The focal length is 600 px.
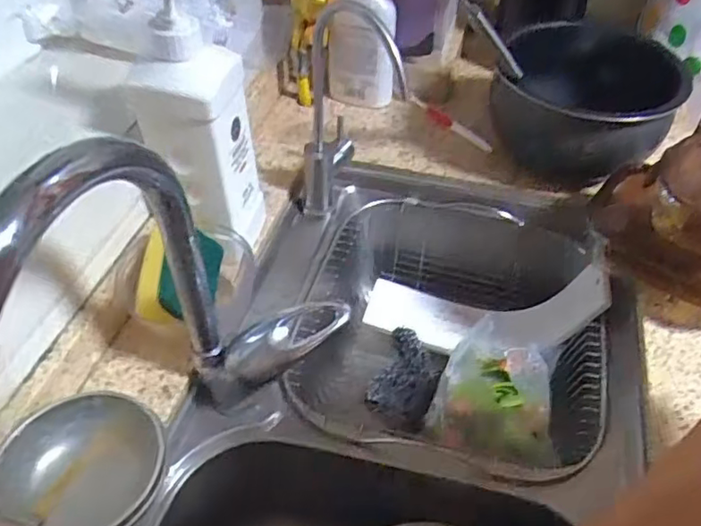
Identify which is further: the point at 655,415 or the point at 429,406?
the point at 429,406

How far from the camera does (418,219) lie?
2.592 ft

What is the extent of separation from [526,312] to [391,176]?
0.814 feet

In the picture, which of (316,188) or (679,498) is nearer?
(679,498)

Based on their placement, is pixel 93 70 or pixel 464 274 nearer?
pixel 93 70

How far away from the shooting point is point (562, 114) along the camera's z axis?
63.7 cm

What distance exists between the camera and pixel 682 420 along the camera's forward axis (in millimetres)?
519

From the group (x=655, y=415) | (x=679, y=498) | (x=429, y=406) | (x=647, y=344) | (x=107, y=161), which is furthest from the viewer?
(x=429, y=406)

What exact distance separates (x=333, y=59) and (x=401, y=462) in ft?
1.717

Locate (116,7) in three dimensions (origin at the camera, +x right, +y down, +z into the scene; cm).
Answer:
(-23.6, -25.9, 62.4)

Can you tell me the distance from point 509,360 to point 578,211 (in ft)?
0.771

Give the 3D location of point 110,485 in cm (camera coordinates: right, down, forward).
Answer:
(-18.2, 16.9, 46.9)

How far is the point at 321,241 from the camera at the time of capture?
29.68 inches

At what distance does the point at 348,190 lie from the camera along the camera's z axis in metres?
0.789

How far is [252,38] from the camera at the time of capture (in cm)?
69.2

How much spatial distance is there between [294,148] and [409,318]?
0.892ft

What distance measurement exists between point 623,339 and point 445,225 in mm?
270

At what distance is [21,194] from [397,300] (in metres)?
0.548

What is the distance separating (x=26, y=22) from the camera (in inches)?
24.69

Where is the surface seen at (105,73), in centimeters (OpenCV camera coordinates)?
(-26.4, -20.5, 66.9)

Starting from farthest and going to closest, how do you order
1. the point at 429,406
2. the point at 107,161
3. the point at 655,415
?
the point at 429,406 → the point at 655,415 → the point at 107,161

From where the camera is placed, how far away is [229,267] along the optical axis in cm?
63.7

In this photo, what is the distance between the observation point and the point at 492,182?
0.755 m
